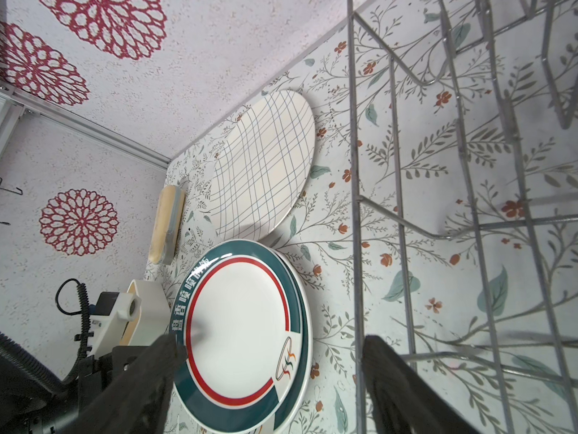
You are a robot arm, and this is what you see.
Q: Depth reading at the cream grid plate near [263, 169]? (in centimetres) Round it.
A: 41
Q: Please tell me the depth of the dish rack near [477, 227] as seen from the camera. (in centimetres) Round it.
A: 19
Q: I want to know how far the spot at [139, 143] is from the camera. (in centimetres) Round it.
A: 72
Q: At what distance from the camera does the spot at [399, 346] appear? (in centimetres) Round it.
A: 22
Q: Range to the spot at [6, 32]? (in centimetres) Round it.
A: 42
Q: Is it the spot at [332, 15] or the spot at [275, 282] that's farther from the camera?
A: spot at [332, 15]
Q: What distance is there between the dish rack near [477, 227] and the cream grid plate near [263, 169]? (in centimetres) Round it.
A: 29
